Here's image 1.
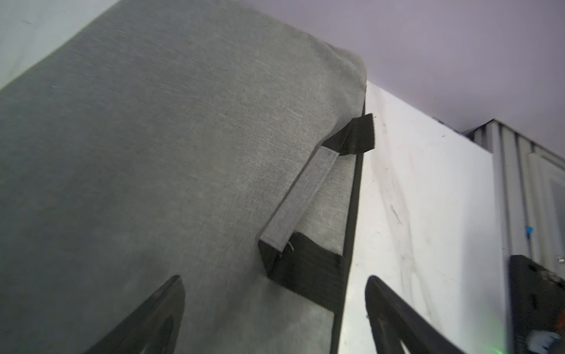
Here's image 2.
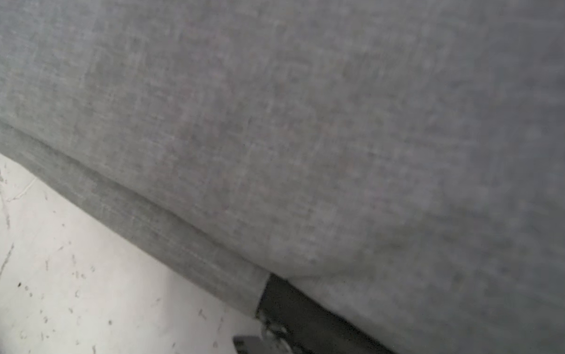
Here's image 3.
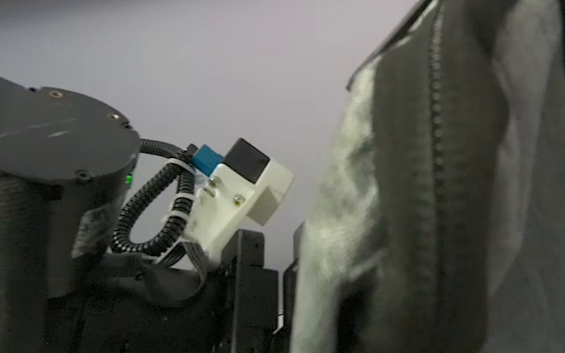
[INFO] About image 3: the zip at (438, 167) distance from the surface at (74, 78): 0.516 m
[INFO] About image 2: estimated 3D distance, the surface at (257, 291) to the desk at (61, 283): 0.099 m
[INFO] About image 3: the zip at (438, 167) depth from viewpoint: 0.062 m
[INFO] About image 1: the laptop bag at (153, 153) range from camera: 0.150 m
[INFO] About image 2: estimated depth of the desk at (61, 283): 0.121 m
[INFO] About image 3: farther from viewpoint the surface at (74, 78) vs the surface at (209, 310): the surface at (74, 78)
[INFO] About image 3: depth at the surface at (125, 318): 0.222 m
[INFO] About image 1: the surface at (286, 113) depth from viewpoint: 0.189 m
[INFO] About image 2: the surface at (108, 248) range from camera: 0.120 m
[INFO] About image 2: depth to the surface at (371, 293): 0.075 m
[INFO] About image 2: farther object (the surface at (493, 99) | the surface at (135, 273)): the surface at (135, 273)
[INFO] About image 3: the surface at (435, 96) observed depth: 0.063 m
